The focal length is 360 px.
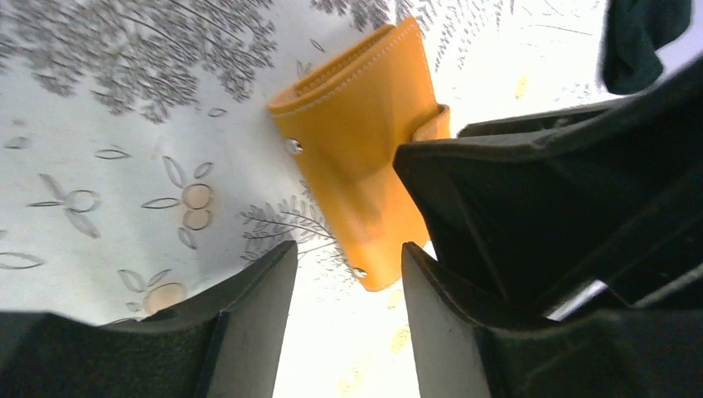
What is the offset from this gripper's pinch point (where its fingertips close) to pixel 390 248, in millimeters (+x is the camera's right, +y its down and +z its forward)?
(20, 2, 17)

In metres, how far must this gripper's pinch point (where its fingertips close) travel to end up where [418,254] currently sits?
0.031

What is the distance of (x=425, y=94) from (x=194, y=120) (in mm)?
95

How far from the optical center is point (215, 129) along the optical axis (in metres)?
0.117

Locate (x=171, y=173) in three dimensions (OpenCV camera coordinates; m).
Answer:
(-0.057, -0.009, 0.112)

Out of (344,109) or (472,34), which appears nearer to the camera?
(344,109)

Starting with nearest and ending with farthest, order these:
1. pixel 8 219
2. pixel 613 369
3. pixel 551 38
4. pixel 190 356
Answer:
pixel 613 369 < pixel 190 356 < pixel 8 219 < pixel 551 38

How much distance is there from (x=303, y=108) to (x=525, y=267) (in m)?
0.085

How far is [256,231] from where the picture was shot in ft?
0.453

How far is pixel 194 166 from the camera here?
11.6 centimetres

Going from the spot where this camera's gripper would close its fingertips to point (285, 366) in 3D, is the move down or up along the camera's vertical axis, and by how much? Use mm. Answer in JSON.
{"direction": "down", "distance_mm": 59}

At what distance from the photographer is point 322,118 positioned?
0.410ft

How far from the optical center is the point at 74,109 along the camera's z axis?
0.300 feet

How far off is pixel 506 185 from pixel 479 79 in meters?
0.146

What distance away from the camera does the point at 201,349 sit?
0.067 meters

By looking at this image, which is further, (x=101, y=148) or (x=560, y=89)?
(x=560, y=89)

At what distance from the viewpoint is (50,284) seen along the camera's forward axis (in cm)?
9.8

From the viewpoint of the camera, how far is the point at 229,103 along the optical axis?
0.118m

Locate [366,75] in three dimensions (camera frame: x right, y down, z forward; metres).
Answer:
(0.005, -0.046, 0.129)

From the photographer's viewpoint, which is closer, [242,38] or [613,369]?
[613,369]

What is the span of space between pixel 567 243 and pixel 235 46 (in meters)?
0.112

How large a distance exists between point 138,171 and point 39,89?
0.029 m

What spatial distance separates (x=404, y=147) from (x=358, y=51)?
0.042 metres

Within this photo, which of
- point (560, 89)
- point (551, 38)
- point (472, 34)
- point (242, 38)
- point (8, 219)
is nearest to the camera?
point (8, 219)

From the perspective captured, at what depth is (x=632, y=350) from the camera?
0.037m

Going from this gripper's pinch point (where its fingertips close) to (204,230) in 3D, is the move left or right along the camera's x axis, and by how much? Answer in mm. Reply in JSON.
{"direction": "left", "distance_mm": 50}

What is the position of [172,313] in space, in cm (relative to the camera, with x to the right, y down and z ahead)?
(-3.9, 2.4, 7.6)
